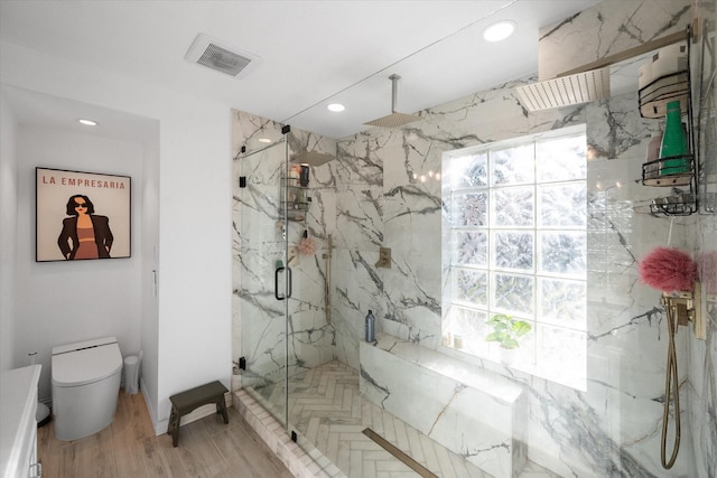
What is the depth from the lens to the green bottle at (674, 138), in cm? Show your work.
Edges: (669, 102), (675, 175)
Real size across the line of sight ≈ 21.3 cm
Apparent size = √((675 - 669)² + (175 - 102)²) = 73 px
Focal length ≈ 300 px
Depth = focal length · real size / apparent size = 300 · 21.3 / 73 = 87.5 cm
